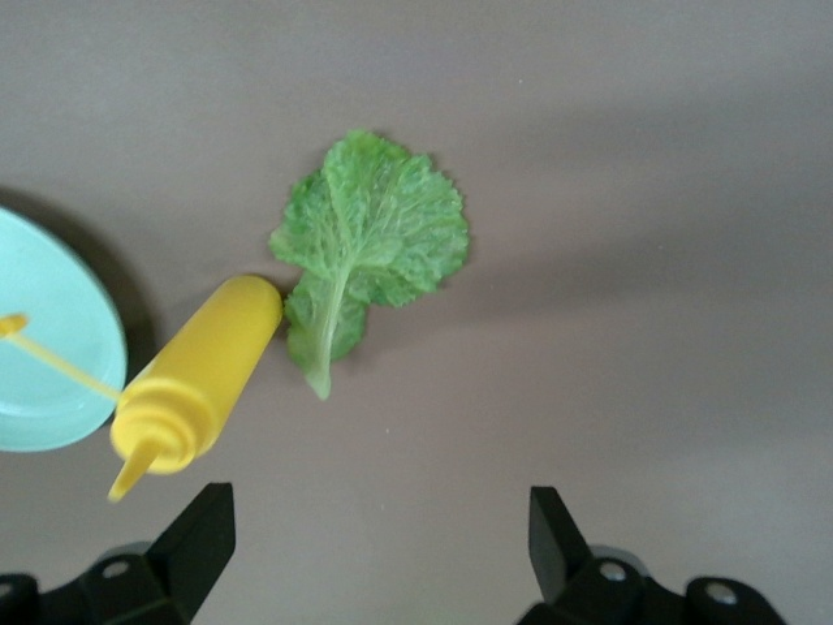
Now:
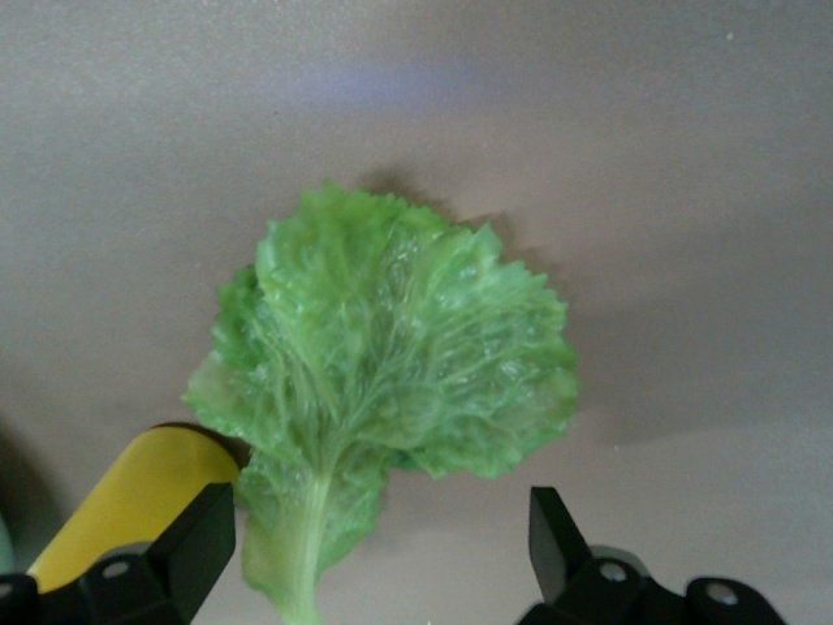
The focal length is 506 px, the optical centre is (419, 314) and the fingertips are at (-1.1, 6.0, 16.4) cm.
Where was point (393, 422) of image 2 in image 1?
[378, 252]
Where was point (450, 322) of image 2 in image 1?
[408, 201]
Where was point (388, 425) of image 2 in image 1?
[376, 254]
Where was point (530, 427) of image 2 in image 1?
[444, 261]
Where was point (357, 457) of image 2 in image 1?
[356, 283]
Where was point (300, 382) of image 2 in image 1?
[329, 237]
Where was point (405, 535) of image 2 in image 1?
[376, 355]
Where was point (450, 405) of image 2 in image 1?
[406, 247]
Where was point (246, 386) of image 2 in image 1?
[300, 241]
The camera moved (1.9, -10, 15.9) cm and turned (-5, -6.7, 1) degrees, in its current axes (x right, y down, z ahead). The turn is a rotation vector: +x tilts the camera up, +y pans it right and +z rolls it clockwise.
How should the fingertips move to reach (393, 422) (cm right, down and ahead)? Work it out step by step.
Match in image 1: (378, 252)
Lens distortion: small
With the camera's turn undone = (378, 252) rotated by (5, 6.7, -1) degrees = (436, 207)
Disparity in y = 207 - 422 = -215 px
Pixels from centre = 207 - 314 = -107 px
Depth = (focal length × move down - pixels from centre × move ahead) / disparity = (506 × (-10) - (-107) × 15.9) / (-215) = (-5060 - (-1701.3)) / (-215) = -3358.7 / (-215) = 15.6 cm
Right of the camera = (x - centre x) × depth / focal length = (393 - 419) × 15.6 / 506 = -0.8 cm
Down from the camera = (y - centre y) × depth / focal length = (422 - 314) × 15.6 / 506 = 3.3 cm
Offset = (right, down, depth) - fingertips = (-0.8, 3.3, 15.6) - (-1.1, 6.0, 16.4) = (0.3, -2.7, -0.8) cm
Between the fingers? no
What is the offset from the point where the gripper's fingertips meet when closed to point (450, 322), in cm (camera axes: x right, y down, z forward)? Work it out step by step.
Match in image 1: (408, 201)
Lens distortion: small
With the camera's turn undone = (408, 201) rotated by (5, 6.7, -1) degrees = (465, 153)
Disparity in y = 153 - 322 = -169 px
Pixels from centre = 153 - 314 = -161 px
Depth = (focal length × move down - pixels from centre × move ahead) / disparity = (506 × (-10) - (-161) × 15.9) / (-169) = (-5060 - (-2559.9)) / (-169) = -2500.1 / (-169) = 14.8 cm
Right of the camera = (x - centre x) × depth / focal length = (450 - 419) × 14.8 / 506 = 0.9 cm
Down from the camera = (y - centre y) × depth / focal length = (322 - 314) × 14.8 / 506 = 0.2 cm
Offset = (right, down, depth) - fingertips = (0.9, 0.2, 14.8) - (-1.1, 6.0, 16.4) = (2.0, -5.8, -1.6) cm
Between the fingers? no
